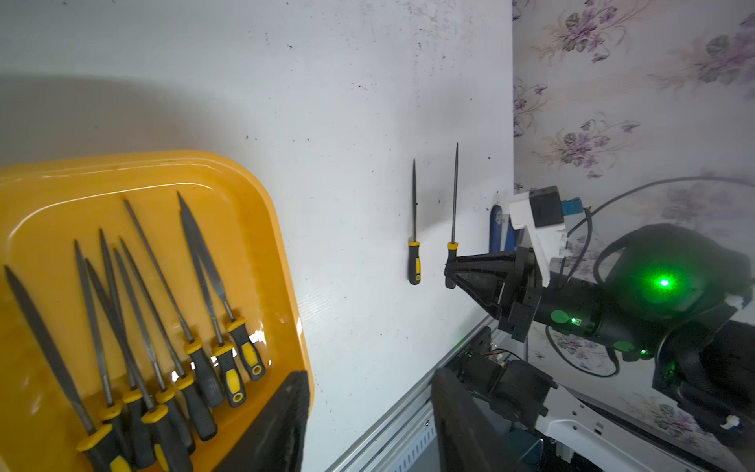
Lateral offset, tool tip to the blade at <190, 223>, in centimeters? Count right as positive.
-15.4

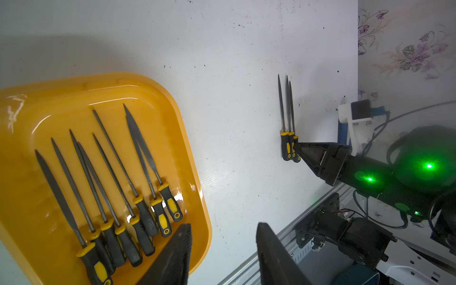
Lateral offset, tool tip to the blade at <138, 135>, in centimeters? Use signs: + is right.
-11.9

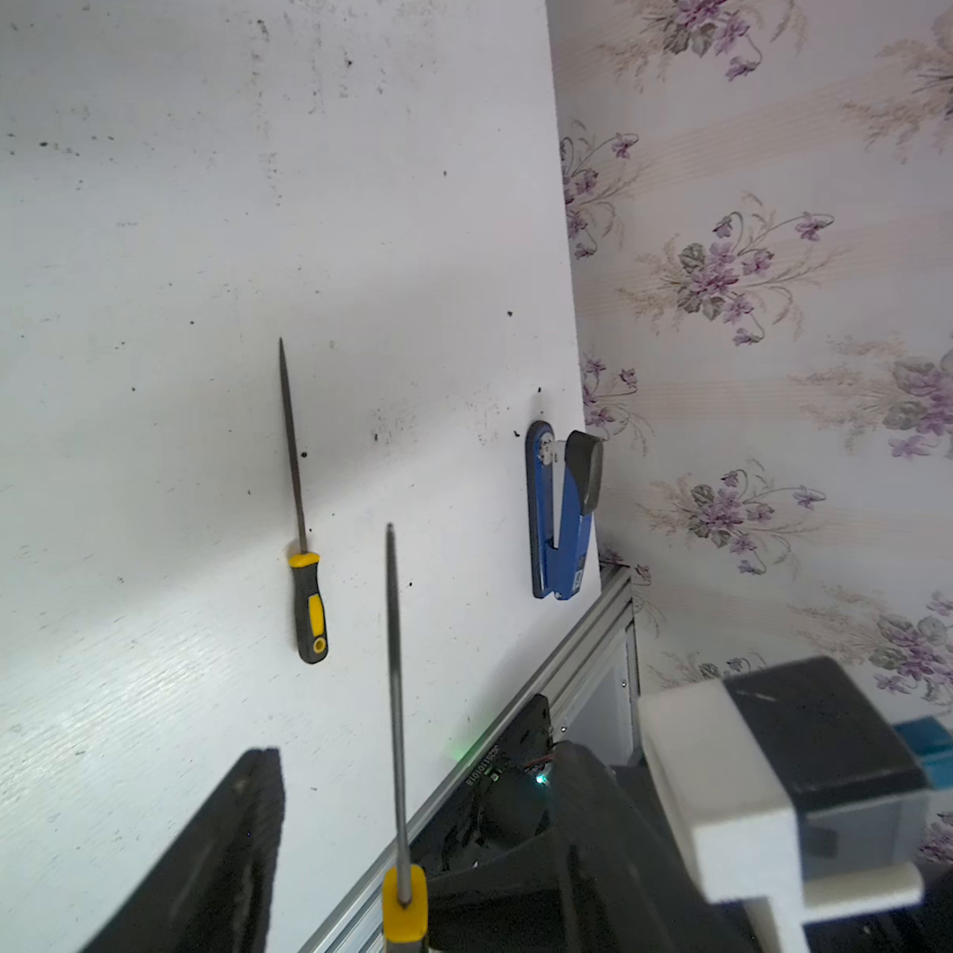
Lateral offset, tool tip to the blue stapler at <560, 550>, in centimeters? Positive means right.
12.9

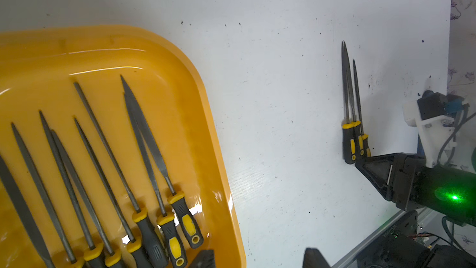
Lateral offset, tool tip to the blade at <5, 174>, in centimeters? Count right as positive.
-19.3

